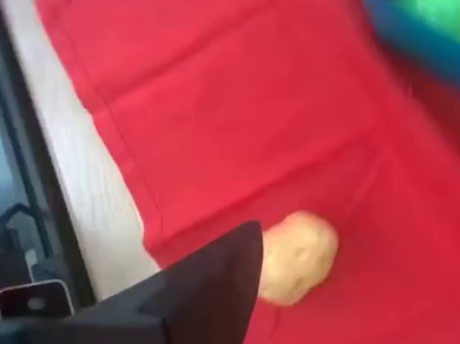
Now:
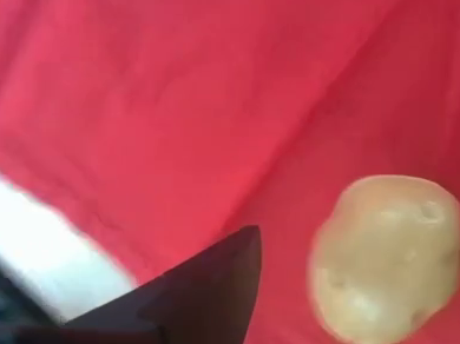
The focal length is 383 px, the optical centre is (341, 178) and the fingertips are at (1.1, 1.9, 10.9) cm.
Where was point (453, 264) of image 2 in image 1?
[324, 262]
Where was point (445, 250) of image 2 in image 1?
[322, 254]
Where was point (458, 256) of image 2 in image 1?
[327, 260]
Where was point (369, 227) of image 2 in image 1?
[292, 232]
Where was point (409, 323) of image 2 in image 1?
[292, 283]
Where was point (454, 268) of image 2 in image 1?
[323, 265]
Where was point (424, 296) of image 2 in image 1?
[305, 272]
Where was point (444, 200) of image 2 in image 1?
[331, 232]
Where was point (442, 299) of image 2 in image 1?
[316, 279]
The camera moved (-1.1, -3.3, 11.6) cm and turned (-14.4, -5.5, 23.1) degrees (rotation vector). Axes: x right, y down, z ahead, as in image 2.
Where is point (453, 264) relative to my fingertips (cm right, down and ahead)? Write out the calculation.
Same point in image 1: (324, 262)
Lens distortion: small
Without the rotation = (324, 262) rotated by (14.4, 5.5, -23.1) degrees = (375, 160)
Disparity in y = 160 - 264 = -104 px
Pixels from centre = 160 - 178 = -18 px
Depth = (focal length * move down - pixels from centre * move ahead) / disparity = (383 * (-3.3) - (-18) * 11.6) / (-104) = (-1263.9 - (-208.8)) / (-104) = -1055.1 / (-104) = 10.1 cm
Right of the camera = (x - centre x) * depth / focal length = (453 - 341) * 10.1 / 383 = 3.0 cm
Down from the camera = (y - centre y) * depth / focal length = (264 - 178) * 10.1 / 383 = 2.3 cm
From the fingertips = (right, down, depth) - fingertips = (3.0, 2.3, 10.1) - (1.1, 1.9, 10.9) = (1.9, 0.4, -0.8) cm
Between the fingers? yes
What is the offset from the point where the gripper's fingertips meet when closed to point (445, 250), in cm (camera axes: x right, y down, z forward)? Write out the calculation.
Same point in image 1: (322, 254)
Lens distortion: small
Without the rotation = (322, 254) rotated by (14.4, 5.5, -23.1) degrees = (370, 153)
Disparity in y = 153 - 250 = -97 px
Pixels from centre = 153 - 178 = -25 px
Depth = (focal length * move down - pixels from centre * move ahead) / disparity = (383 * (-3.3) - (-25) * 11.6) / (-97) = (-1263.9 - (-290)) / (-97) = -973.9 / (-97) = 10.0 cm
Right of the camera = (x - centre x) * depth / focal length = (445 - 341) * 10.0 / 383 = 2.7 cm
Down from the camera = (y - centre y) * depth / focal length = (250 - 178) * 10.0 / 383 = 1.9 cm
From the fingertips = (right, down, depth) - fingertips = (2.7, 1.9, 10.0) - (1.1, 1.9, 10.9) = (1.6, 0.0, -0.9) cm
Between the fingers? yes
